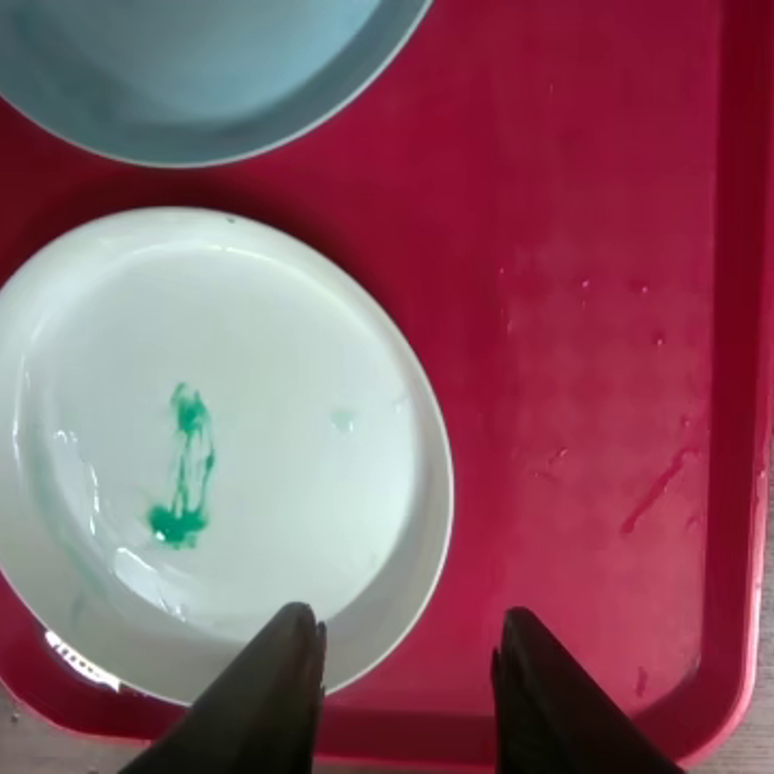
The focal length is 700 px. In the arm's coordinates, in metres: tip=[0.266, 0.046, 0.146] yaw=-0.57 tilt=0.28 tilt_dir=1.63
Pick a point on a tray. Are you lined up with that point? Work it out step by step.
Tray: pixel (534, 190)
Where the gripper would land: (478, 397)
Gap right in the picture ≈ 0.016 m
Gap up in the picture ≈ 0.069 m
Picture right, in the arm's axes = (cos(yaw), sin(yaw)) = (cos(-0.57), sin(-0.57)) = (0.842, -0.540)
Picture up, in the arm's axes = (-sin(yaw), cos(yaw)) = (0.540, 0.842)
Move = gap right * picture right + gap up * picture up = 0.016 * (0.842, -0.540) + 0.069 * (0.540, 0.842) = (0.051, 0.049) m
Goal = tip + move = (0.266, 0.046) + (0.051, 0.049) = (0.317, 0.095) m
Length of the move = sqrt(0.051^2 + 0.049^2) = 0.071 m
Lined up (within 0.02 m)? 0.071 >= 0.02, so no
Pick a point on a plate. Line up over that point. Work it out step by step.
Plate: pixel (205, 459)
Where the gripper would land: (478, 397)
Gap right in the picture ≈ -0.103 m
Gap up in the picture ≈ -0.029 m
Picture right, in the arm's axes = (cos(yaw), sin(yaw)) = (cos(-0.57), sin(-0.57)) = (0.842, -0.540)
Picture up, in the arm's axes = (-sin(yaw), cos(yaw)) = (0.540, 0.842)
Move = gap right * picture right + gap up * picture up = -0.103 * (0.842, -0.540) + (-0.029) * (0.540, 0.842) = (-0.102, 0.031) m
Goal = tip + move = (0.266, 0.046) + (-0.102, 0.031) = (0.164, 0.077) m
Length of the move = sqrt((-0.102)^2 + 0.031^2) = 0.107 m
Already lined up (within 0.02 m)? 0.107 >= 0.02, so no
